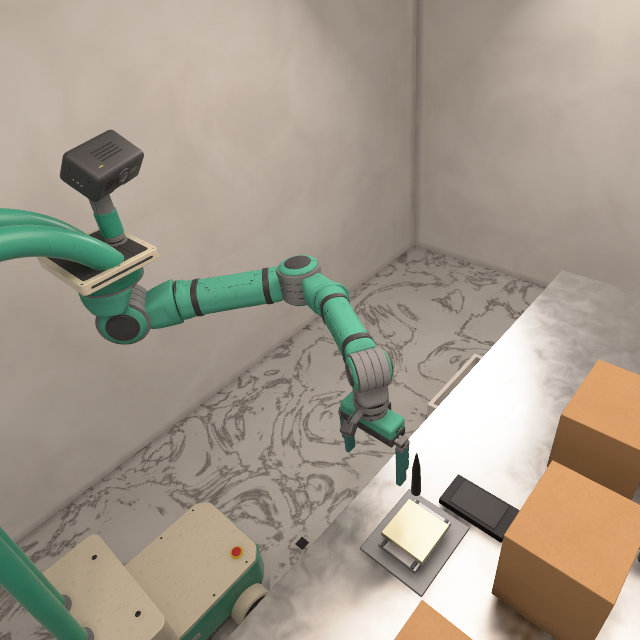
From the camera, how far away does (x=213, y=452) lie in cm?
244.6

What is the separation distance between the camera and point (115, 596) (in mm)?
1526

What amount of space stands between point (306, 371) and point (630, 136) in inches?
78.84

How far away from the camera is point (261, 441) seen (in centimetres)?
246.9

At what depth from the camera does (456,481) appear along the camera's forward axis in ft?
3.950

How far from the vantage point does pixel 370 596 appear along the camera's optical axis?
3.407ft

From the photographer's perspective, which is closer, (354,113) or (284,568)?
(284,568)

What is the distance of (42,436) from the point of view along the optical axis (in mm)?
2088

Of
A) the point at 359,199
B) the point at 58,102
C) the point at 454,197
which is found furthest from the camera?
the point at 454,197

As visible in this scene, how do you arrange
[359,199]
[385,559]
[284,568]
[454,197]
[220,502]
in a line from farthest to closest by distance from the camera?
[454,197]
[359,199]
[220,502]
[284,568]
[385,559]

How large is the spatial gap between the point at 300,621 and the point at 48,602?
0.690 metres

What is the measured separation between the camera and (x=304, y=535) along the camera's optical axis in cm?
206.4

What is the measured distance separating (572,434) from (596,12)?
2151mm

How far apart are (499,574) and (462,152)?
269.6cm

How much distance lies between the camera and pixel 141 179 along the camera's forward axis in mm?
2011

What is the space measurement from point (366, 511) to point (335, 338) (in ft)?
1.452

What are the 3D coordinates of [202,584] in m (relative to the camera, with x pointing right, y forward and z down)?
(-0.398, 1.728, 0.896)

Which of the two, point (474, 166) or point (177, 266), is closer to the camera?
point (177, 266)

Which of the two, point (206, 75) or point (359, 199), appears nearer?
point (206, 75)

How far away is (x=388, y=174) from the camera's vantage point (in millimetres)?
3230

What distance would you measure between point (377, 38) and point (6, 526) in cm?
291.3

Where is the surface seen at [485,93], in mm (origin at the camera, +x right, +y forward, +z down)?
(924, 2849, -1265)

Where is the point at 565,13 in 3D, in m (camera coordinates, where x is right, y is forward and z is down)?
(1.155, 2.399, -1.442)
